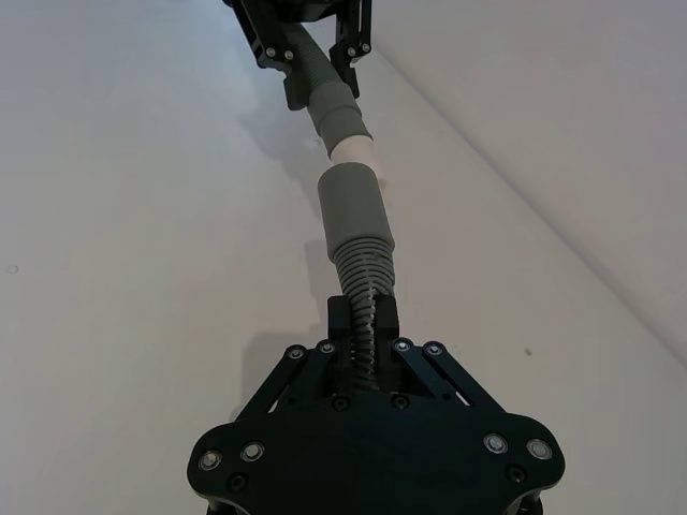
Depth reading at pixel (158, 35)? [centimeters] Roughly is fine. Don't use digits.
forty-eight centimetres
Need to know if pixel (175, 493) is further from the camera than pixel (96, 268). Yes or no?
no
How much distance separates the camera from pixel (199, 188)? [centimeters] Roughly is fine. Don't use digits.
thirty-five centimetres
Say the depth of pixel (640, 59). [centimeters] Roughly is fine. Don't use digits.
forty-one centimetres
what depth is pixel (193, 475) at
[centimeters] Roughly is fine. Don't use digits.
ten centimetres
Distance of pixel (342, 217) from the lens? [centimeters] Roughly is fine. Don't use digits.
eighteen centimetres
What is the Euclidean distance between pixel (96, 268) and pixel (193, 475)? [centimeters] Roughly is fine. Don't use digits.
twenty-two centimetres
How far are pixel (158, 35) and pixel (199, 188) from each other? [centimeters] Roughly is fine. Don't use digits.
twenty-six centimetres
